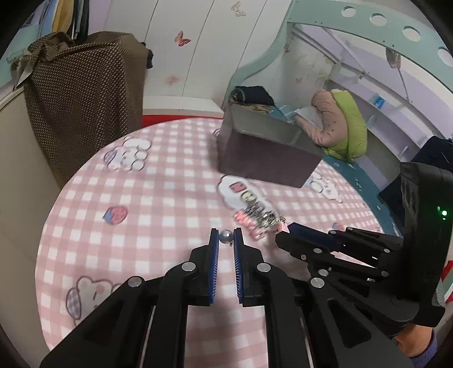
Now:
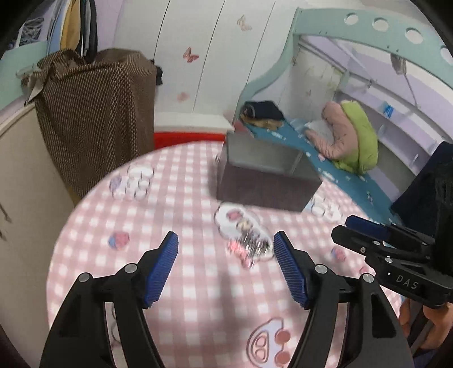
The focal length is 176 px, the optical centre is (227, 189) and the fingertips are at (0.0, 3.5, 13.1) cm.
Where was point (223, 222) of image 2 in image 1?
[227, 194]
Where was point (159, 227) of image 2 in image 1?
[160, 199]
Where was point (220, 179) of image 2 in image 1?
[222, 150]
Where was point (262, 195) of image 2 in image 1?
[265, 167]
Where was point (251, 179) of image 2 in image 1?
[256, 149]
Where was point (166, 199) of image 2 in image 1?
[165, 170]
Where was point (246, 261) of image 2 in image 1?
[254, 232]
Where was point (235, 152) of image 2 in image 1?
[239, 122]
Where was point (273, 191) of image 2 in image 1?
[277, 163]
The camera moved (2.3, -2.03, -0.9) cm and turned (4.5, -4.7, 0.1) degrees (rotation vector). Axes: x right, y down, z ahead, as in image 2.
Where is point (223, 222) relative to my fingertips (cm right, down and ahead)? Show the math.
In image 1: (227, 194)
Lens distortion: small
With the camera's turn undone = (227, 194) rotated by (-4.5, 4.7, -0.1) degrees = (242, 208)
Parallax in x = 242 - 223 = 19 px
Pixels from centre = 242 - 227 = 15 px
Depth = (focal length · move right - pixels from centre · move ahead) / parallax = (176 · 2.3 - 15 · (-0.9)) / 19 = (404.8 - (-13.5)) / 19 = 418.3 / 19 = 22.0 cm
Right of the camera = (x - centre x) · depth / focal length = (223 - 227) · 22.0 / 176 = -0.5 cm
Down from the camera = (y - centre y) · depth / focal length = (222 - 189) · 22.0 / 176 = 4.1 cm
Offset = (right, down, depth) - fingertips = (-0.5, 4.1, 22.0) - (0.0, 3.5, 13.1) = (-0.5, 0.6, 8.9) cm
Is that point where the fingertips would close? no
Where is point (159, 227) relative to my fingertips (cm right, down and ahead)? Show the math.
In image 1: (160, 199)
Lens distortion: too large to triangulate
Estimated depth ≈ 19.4 cm
Right of the camera ≈ -8.1 cm
Down from the camera ≈ 4.5 cm
Offset = (right, down, depth) - fingertips = (-8.1, 4.5, 19.4) - (0.0, 3.5, 13.1) = (-8.1, 1.0, 6.3) cm
Is that point where the fingertips would close? no
